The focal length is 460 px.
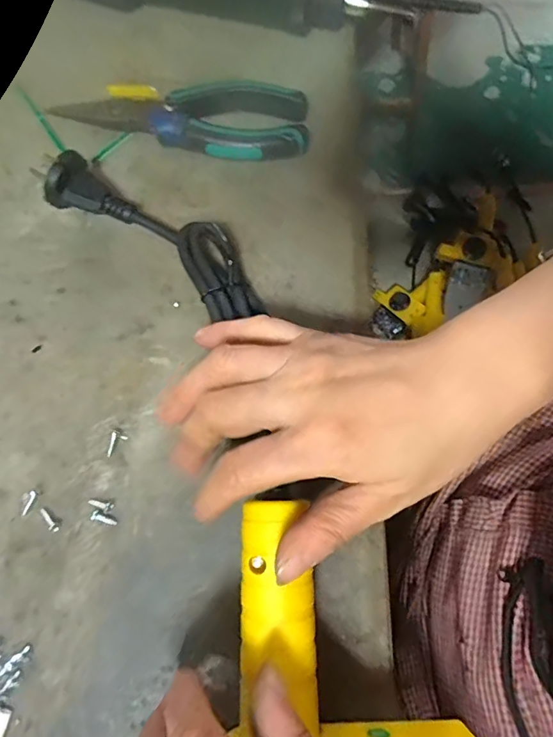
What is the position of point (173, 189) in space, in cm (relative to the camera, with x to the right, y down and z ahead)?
(-6.5, -11.4, 29.2)

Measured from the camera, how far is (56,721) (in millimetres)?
216

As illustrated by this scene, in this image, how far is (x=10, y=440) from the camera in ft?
0.82

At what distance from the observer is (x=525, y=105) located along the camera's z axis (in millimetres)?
1323

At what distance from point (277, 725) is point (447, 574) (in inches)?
9.66

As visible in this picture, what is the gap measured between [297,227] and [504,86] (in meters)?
1.43

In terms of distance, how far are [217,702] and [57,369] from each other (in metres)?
0.19

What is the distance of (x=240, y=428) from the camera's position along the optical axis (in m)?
0.20

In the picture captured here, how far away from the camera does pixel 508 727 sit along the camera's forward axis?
29.2 centimetres

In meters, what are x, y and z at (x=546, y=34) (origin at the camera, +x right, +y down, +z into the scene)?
(0.811, -1.003, 1.385)

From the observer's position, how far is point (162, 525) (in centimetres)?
24.0

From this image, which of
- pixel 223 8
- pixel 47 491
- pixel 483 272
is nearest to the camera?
pixel 47 491

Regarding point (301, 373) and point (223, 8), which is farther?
point (223, 8)

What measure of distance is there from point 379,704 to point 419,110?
1351 mm

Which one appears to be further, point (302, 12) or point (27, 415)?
point (302, 12)

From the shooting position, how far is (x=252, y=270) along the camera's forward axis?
0.913 ft

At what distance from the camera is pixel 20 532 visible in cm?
23.8

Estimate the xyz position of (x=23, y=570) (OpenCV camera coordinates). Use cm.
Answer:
(-12.8, 10.2, 23.3)

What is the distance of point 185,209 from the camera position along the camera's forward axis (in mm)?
288

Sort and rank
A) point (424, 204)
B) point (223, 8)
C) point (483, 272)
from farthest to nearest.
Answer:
point (424, 204) → point (483, 272) → point (223, 8)

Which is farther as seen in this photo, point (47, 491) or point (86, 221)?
point (86, 221)

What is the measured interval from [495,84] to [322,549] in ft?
5.20

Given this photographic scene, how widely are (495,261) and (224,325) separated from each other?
923mm
